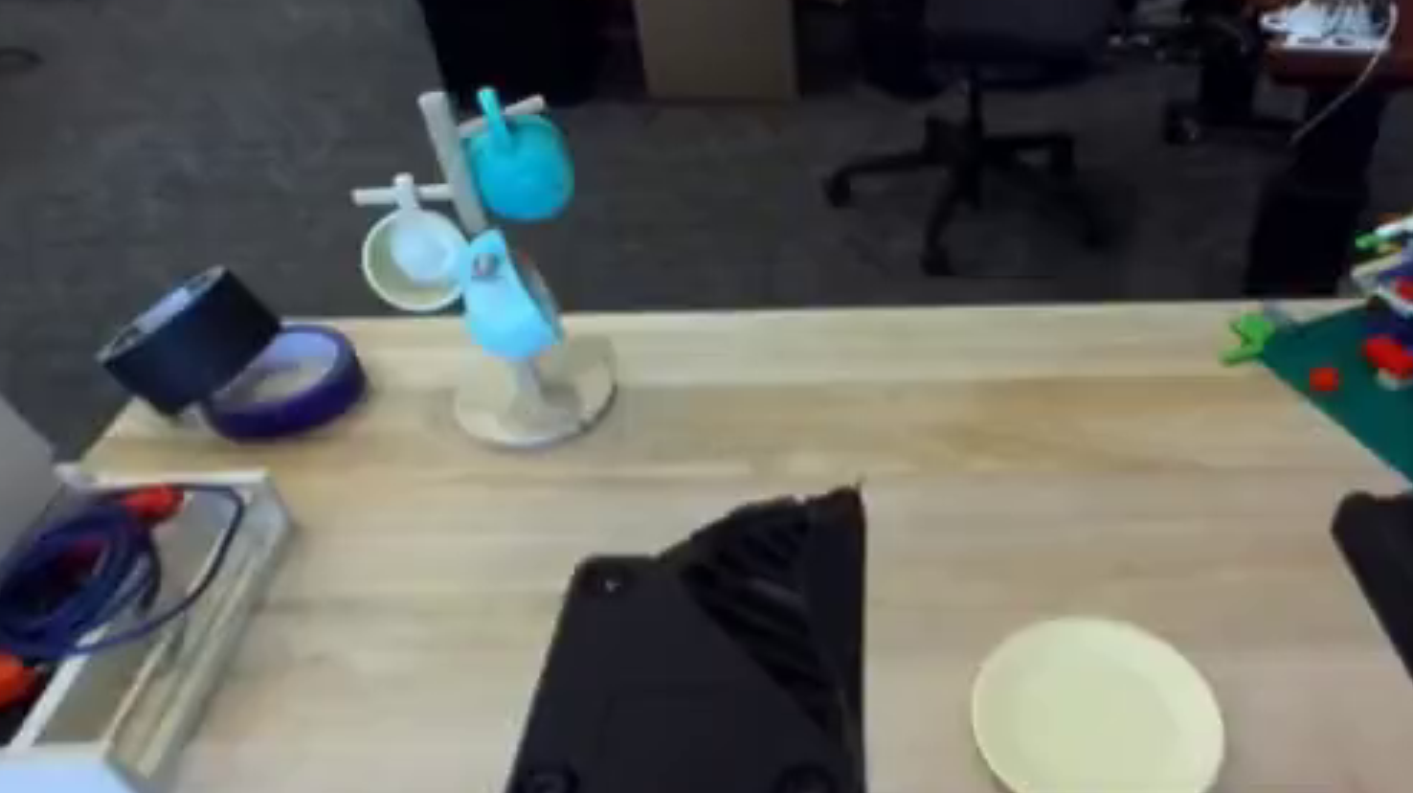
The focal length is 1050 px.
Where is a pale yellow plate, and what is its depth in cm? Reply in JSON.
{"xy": [1098, 722], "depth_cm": 48.9}
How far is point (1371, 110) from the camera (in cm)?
151.4
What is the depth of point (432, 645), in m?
0.538
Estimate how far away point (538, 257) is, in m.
2.606
